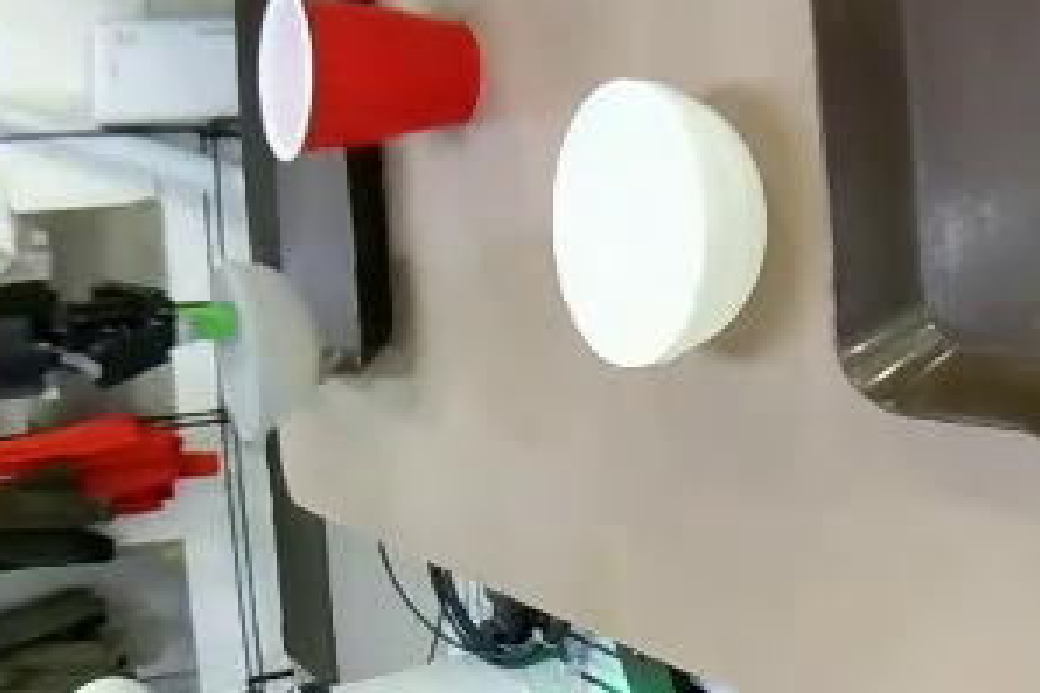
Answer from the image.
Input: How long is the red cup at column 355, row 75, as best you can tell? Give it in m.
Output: About 0.125 m.
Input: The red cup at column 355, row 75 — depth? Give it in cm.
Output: The red cup at column 355, row 75 sits about 64.4 cm away.
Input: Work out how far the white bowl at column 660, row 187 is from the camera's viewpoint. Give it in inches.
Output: About 18.2 in.
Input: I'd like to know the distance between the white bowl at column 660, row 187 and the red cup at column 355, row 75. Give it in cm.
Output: 25.4 cm
